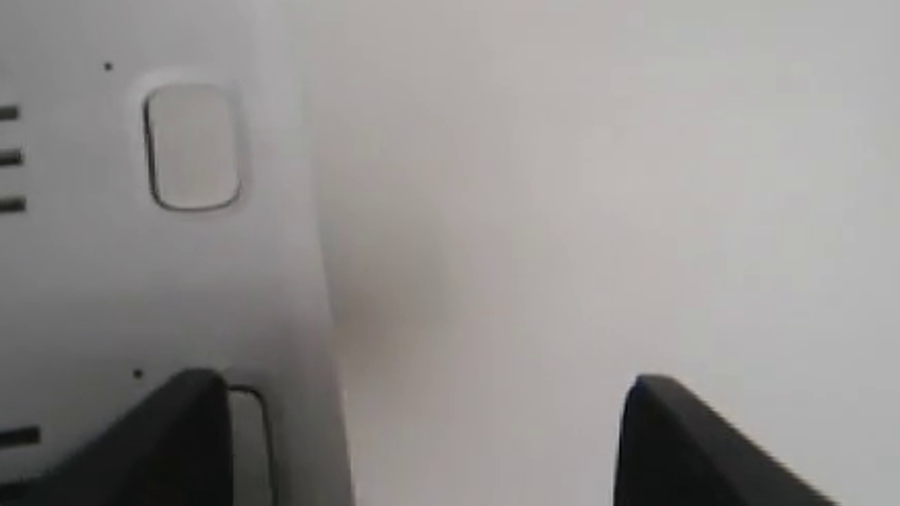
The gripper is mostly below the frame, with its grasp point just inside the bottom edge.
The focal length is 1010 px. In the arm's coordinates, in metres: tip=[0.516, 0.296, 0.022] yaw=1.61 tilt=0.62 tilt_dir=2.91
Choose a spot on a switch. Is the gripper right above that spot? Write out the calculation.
Switch: pixel (250, 455)
Where the gripper would land: (371, 493)
Error right in the image ≈ -0.020 m
Error up in the image ≈ 0.005 m
Image right, in the arm's axes = (cos(yaw), sin(yaw)) = (cos(1.61), sin(1.61)) = (-0.039, 0.999)
Image up, in the arm's axes = (-sin(yaw), cos(yaw)) = (-0.999, -0.039)
Move = error right × image right + error up × image up = -0.020 × (-0.039, 0.999) + 0.005 × (-0.999, -0.039) = (-0.004, -0.020) m
Target = tip + move = (0.516, 0.296) + (-0.004, -0.020) = (0.512, 0.276) m
Distance to move = √((-0.004)² + (-0.020)²) = 0.02040 m
Lined up (within 0.02 m)? 0.02040 ≥ 0.02, so no
